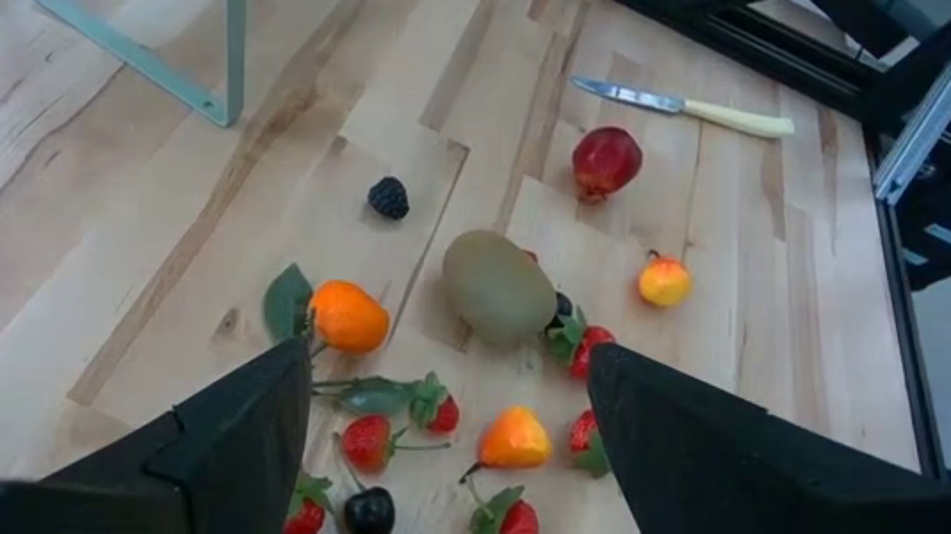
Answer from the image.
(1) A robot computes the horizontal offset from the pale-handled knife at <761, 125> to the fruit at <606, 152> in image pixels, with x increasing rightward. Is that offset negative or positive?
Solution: Negative.
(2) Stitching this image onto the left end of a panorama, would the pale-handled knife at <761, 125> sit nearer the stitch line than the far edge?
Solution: Yes.
